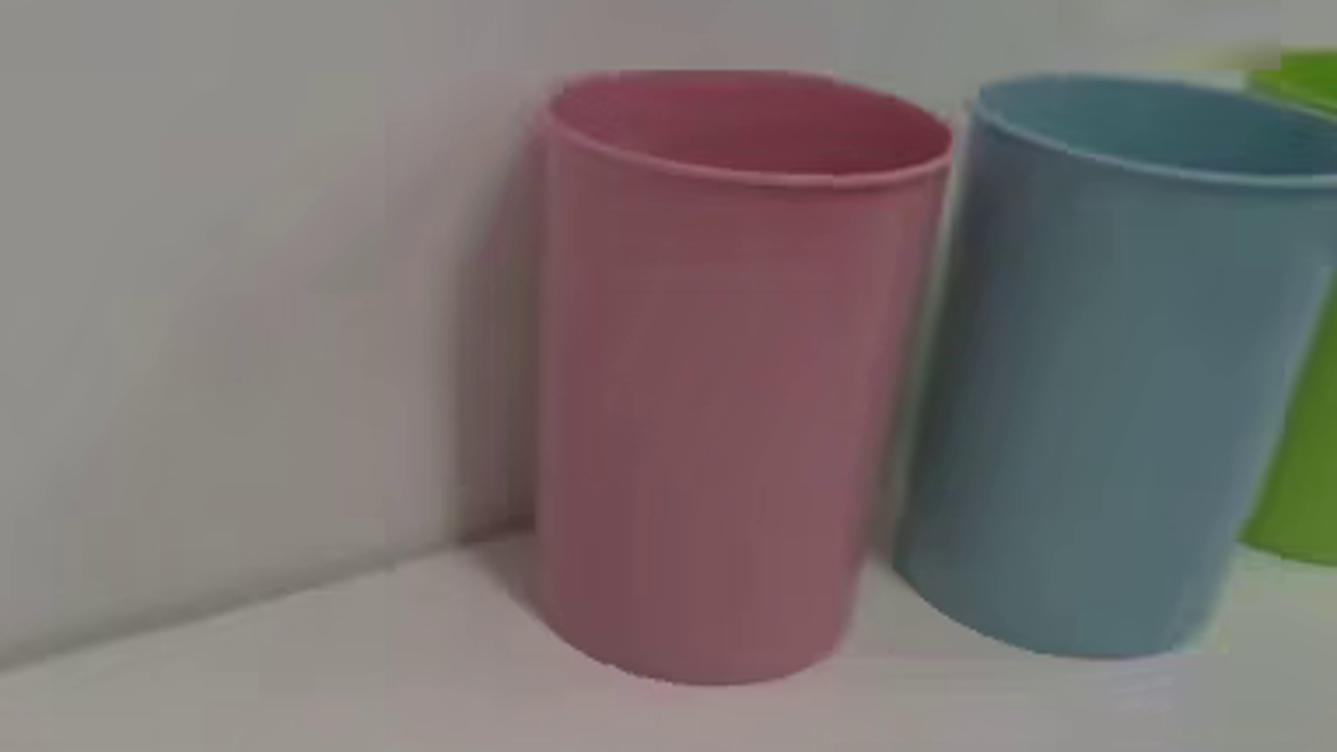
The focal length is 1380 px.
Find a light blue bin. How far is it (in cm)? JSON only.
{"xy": [1121, 334], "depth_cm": 53.9}
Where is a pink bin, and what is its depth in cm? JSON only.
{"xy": [726, 320], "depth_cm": 49.9}
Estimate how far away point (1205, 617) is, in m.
0.630
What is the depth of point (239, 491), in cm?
59.2
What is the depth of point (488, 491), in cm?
66.2
